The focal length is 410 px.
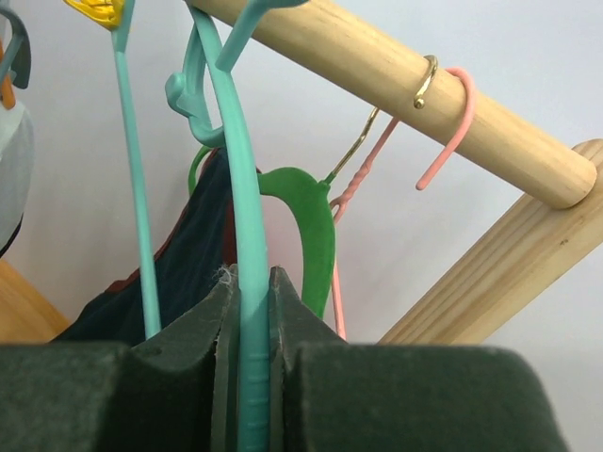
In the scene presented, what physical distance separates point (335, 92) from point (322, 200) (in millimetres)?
197

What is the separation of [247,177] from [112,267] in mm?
490

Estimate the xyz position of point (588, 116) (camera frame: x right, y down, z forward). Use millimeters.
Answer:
(220, -84, 323)

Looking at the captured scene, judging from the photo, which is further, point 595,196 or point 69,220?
point 69,220

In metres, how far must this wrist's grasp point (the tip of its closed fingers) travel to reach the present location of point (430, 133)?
0.106

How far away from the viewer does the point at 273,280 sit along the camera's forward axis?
0.126 m

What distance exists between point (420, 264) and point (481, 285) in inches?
5.93

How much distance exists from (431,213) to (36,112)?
1.701 ft

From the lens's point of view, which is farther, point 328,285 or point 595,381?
point 595,381

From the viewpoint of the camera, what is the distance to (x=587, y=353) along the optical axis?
14.35 inches

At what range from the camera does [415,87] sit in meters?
0.176

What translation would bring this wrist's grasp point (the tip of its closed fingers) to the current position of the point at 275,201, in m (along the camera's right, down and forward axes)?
(-0.013, -0.046, 0.290)

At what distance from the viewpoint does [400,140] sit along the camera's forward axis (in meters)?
0.372

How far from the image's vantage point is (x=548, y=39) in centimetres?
31.9

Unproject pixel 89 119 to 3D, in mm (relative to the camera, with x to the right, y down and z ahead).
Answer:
(-267, -135, 490)

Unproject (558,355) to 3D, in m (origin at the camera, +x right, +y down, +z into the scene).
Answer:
(0.227, 0.115, 0.374)

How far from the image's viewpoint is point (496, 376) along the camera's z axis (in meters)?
0.033

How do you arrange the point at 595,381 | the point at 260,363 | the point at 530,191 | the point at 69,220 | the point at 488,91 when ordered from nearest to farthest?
the point at 260,363 < the point at 530,191 < the point at 488,91 < the point at 595,381 < the point at 69,220

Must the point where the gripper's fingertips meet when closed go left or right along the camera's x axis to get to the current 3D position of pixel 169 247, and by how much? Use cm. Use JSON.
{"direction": "left", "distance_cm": 10.5}

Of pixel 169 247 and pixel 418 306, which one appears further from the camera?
pixel 169 247

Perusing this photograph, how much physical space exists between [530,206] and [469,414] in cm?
23.5

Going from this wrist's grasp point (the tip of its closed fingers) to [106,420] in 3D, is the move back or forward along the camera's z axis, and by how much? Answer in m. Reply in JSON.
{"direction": "back", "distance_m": 0.112}

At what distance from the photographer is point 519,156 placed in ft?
0.637

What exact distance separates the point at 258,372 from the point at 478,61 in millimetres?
327

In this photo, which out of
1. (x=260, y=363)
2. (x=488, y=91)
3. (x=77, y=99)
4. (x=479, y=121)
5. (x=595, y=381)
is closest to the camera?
(x=260, y=363)

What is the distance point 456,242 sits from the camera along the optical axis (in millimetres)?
378

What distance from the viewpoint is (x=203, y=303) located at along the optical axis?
104 millimetres
